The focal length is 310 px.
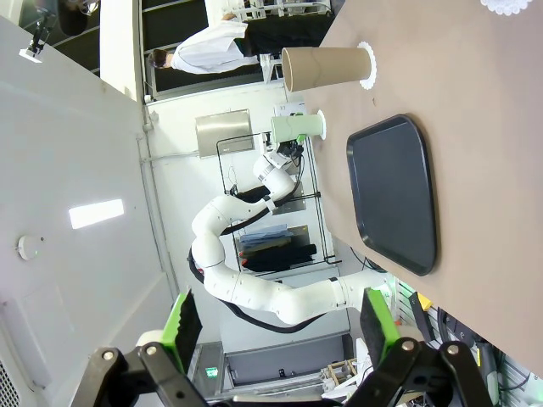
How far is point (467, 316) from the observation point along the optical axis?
1.148 ft

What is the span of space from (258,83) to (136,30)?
202.0 centimetres

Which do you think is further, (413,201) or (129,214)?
(129,214)

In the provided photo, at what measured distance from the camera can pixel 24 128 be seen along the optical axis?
160.8 centimetres

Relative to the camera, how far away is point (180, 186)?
4.228 meters

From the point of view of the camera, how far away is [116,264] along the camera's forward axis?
2.791 metres

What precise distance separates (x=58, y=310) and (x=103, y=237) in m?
1.014

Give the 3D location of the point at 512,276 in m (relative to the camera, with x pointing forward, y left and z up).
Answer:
(0.260, -0.258, -0.072)

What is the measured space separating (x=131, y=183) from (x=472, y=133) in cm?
379.6

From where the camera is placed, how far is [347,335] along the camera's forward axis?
4.577 m

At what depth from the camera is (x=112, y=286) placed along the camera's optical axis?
2612 millimetres

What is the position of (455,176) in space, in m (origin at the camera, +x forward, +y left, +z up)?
(0.348, -0.231, 0.045)

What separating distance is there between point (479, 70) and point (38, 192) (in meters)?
2.455

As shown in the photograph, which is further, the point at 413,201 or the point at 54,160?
the point at 54,160

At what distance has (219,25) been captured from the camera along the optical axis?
197.2 centimetres

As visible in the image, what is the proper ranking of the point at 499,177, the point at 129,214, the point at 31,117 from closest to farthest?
the point at 499,177 → the point at 31,117 → the point at 129,214

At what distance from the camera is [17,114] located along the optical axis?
60.12 inches

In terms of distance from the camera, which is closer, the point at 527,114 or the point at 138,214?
the point at 527,114

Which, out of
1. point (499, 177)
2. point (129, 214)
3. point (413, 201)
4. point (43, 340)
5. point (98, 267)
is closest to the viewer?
point (499, 177)

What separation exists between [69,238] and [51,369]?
1.054m

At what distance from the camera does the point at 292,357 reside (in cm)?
456.7

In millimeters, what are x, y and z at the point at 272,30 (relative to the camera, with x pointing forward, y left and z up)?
(2050, 22, 1373)

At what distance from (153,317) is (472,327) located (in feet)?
12.084
